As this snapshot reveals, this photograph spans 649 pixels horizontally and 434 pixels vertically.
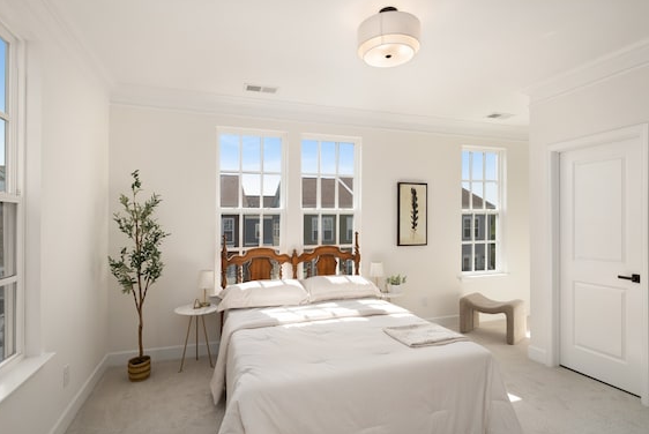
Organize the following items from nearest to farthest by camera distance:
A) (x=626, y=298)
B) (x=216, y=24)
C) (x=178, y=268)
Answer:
(x=216, y=24)
(x=626, y=298)
(x=178, y=268)

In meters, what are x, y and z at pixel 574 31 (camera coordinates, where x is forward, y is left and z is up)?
(2.63, -1.83, 1.36)

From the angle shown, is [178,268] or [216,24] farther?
[178,268]

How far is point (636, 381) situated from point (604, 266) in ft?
3.17

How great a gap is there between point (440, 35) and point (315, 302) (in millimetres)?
2617

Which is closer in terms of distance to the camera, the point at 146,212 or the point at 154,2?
the point at 154,2

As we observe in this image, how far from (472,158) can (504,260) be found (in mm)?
1581

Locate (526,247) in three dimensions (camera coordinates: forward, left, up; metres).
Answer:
(5.35, -3.04, -0.47)

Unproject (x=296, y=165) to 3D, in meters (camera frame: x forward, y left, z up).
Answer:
(4.25, 0.35, 0.62)

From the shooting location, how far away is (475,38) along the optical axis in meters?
2.69

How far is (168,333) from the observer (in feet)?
12.2

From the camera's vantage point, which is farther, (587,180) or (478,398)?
(587,180)

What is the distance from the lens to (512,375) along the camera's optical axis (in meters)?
3.33

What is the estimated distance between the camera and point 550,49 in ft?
9.49

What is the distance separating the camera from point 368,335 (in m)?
2.62

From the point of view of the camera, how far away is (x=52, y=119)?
7.35 feet

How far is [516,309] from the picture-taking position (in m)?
4.21

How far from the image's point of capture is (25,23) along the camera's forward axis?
6.39 feet

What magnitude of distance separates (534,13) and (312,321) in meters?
2.77

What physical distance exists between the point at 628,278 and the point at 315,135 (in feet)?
11.1

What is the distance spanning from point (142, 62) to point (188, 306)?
2.35 m

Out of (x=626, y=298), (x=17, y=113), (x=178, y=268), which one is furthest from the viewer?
(x=178, y=268)

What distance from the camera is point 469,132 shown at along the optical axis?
5.03 metres
